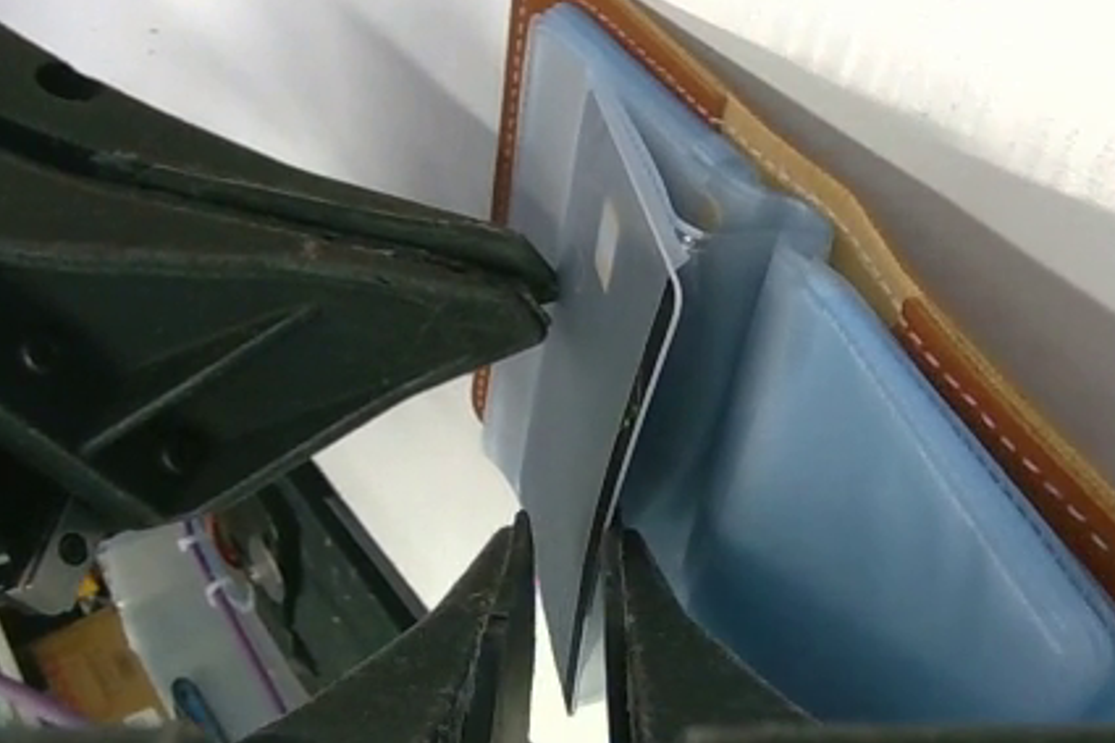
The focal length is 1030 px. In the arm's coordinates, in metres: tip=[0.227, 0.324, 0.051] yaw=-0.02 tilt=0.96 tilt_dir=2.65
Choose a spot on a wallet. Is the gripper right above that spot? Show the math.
Wallet: at (751, 392)
Going straight down, the gripper lands at: (590, 539)
Gap right in the image ≈ 0.021 m
Gap up in the image ≈ 0.029 m
Image right, in the arm's axes = (cos(yaw), sin(yaw)) = (cos(-0.02), sin(-0.02)) = (1.000, -0.020)
Image up, in the arm's axes = (-sin(yaw), cos(yaw)) = (0.020, 1.000)
Move = gap right * image right + gap up * image up = 0.021 * (1.000, -0.020) + 0.029 * (0.020, 1.000) = (0.022, 0.029) m
Target = tip + move = (0.227, 0.324) + (0.022, 0.029) = (0.249, 0.353) m
Length of the move = sqrt(0.022^2 + 0.029^2) = 0.036 m
Lined up (within 0.02 m)? 0.036 >= 0.02, so no
